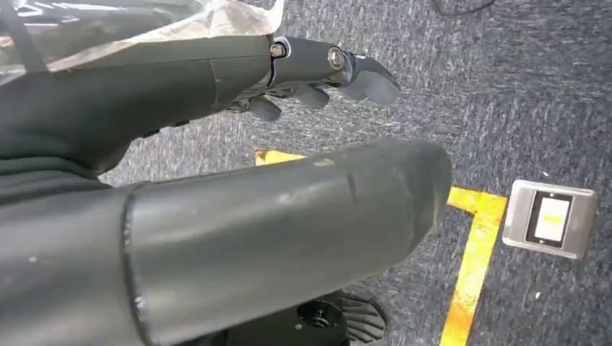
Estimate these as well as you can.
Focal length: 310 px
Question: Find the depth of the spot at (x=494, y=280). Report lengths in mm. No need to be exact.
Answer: 540 mm

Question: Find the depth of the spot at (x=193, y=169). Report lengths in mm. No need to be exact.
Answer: 797 mm

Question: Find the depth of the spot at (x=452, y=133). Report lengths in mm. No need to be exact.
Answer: 555 mm

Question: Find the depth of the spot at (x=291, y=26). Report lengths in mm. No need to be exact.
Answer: 670 mm

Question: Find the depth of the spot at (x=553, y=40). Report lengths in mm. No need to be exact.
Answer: 483 mm

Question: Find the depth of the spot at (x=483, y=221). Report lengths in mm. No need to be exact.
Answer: 541 mm

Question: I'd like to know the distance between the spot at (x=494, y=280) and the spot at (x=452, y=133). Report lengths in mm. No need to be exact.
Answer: 270 mm

